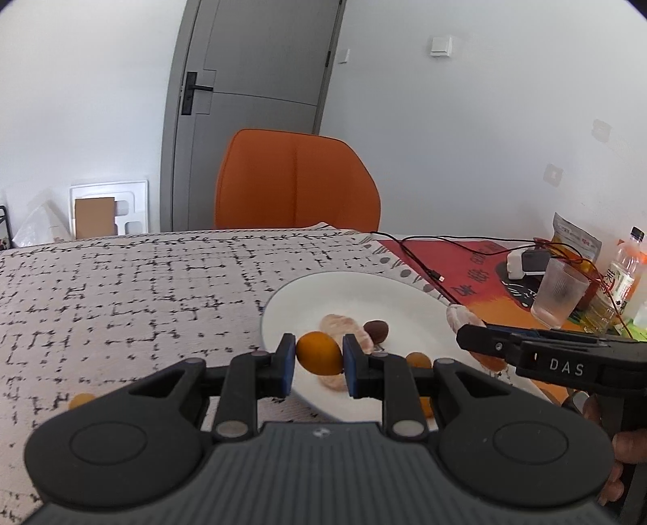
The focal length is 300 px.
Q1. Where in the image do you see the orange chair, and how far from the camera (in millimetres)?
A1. (297, 188), 782 millimeters

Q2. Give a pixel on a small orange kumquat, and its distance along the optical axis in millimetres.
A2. (318, 352), 135 millimeters

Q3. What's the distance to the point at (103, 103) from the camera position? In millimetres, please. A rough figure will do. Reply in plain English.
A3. From where the picture was taken, the point at (103, 103) is about 1021 millimeters away.

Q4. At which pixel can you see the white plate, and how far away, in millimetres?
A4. (356, 286), 323 millimeters

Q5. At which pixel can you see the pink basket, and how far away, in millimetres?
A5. This image doesn't seem to have a pink basket in it.

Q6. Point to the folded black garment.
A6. I can't tell, because I don't see any folded black garment.

